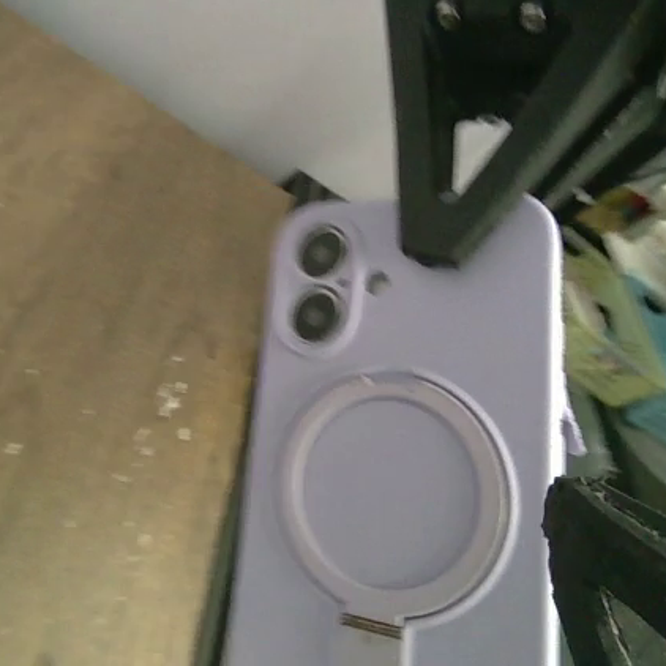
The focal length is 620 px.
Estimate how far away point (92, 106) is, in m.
0.673
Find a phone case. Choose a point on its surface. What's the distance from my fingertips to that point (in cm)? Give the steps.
Where the fingertips would meet: at (254, 518), depth ≈ 9.5 cm
Phone case: at (407, 441), depth ≈ 14.6 cm
Forward = object depth - fingertip depth = 14.6 - 9.5 = 5.1 cm
Right of the fingertips ≈ 3.6 cm
Down from the fingertips ≈ 0.0 cm
Straight-line distance = √(forward² + right² + down²) = √(5.1² + 3.6² + 0.0²) = 6.2 cm
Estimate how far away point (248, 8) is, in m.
0.712
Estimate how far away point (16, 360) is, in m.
0.440
